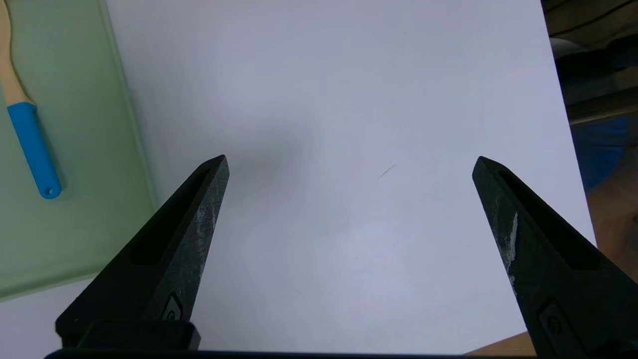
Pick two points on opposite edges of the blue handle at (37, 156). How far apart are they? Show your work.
Actual size ≈ 7.8 cm
Edges: (19, 102), (51, 198)
Size in pixels = √((51 − 19)² + (198 − 102)²) = 101 px
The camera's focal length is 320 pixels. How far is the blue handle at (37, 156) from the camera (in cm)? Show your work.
Distance = focal length × actual size ÷ size in pixels = 320 × 7.8 ÷ 101 = 24.7 cm
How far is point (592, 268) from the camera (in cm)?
7.4
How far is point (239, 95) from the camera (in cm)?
28.4
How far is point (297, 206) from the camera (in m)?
0.289
